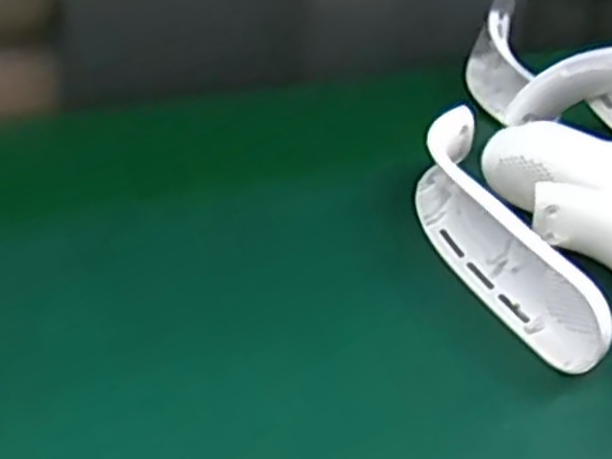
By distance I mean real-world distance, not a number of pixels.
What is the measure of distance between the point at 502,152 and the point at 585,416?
6.97 inches

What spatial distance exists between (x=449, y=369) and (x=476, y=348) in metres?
0.020

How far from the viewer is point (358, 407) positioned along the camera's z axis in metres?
0.407

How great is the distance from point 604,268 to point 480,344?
91 millimetres

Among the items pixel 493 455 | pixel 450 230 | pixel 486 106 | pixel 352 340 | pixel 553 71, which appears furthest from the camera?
pixel 486 106

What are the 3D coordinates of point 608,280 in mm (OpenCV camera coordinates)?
(167, 28, 460)

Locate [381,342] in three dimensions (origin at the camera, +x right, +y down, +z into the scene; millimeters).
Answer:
(40, 60, 437)

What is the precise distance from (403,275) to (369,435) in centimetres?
11.0

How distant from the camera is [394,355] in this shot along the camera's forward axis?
1.413 ft

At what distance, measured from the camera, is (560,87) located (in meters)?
0.542

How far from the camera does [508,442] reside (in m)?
0.384

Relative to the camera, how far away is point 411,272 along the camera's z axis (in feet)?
1.550

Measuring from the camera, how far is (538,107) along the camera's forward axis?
55.4 centimetres

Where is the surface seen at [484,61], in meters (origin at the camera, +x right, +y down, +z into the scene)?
(0.149, -0.140, 0.691)

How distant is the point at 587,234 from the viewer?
0.458 m

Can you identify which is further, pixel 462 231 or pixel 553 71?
pixel 553 71

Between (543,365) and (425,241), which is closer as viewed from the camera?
(543,365)

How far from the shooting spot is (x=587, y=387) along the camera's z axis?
406 mm

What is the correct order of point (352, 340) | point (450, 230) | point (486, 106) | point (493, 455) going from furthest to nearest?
point (486, 106) > point (450, 230) > point (352, 340) > point (493, 455)

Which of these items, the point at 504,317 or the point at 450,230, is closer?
the point at 504,317

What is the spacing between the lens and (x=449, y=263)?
47.5 centimetres

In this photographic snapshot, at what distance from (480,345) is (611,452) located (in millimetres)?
82
